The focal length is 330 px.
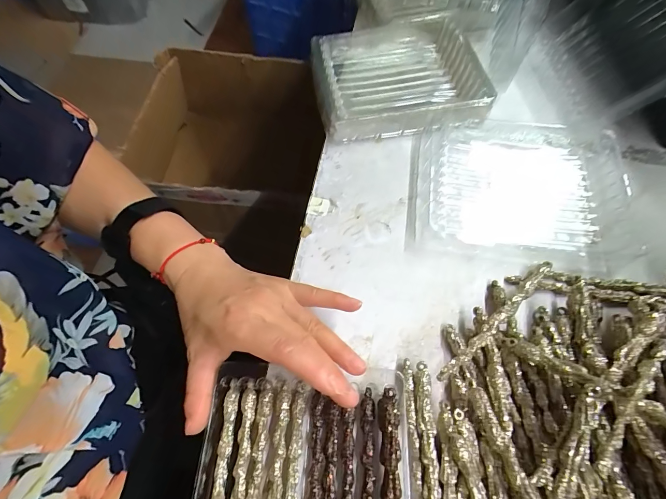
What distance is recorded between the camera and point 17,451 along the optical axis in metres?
0.163

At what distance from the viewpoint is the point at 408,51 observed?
406 mm

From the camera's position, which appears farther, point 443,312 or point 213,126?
point 213,126

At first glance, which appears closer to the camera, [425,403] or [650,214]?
[425,403]

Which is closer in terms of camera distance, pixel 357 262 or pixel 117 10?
pixel 357 262

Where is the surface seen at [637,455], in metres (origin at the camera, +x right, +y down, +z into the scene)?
(0.189, 0.128, 0.203)

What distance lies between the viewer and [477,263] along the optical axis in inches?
11.80

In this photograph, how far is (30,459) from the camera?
172 mm

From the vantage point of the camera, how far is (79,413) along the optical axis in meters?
0.208

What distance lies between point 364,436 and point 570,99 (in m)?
0.403

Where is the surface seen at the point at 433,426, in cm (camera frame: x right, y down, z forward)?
(7.1, 12.5, 23.1)

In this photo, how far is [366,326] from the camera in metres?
0.278

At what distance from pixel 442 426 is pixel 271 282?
166mm

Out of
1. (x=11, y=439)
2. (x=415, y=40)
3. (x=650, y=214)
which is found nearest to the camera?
(x=11, y=439)

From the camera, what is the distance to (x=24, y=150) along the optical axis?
257mm

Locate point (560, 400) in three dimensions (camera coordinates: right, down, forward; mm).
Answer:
(154, 103, 222)

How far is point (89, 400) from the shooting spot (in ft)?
0.717

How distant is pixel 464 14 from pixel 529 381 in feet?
1.479

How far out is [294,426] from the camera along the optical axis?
237 millimetres

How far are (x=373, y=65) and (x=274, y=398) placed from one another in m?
0.376

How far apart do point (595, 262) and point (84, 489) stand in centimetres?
44.1

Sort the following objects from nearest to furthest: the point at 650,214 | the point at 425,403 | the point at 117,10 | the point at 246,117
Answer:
the point at 425,403 < the point at 650,214 < the point at 246,117 < the point at 117,10

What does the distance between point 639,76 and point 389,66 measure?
25.2 cm
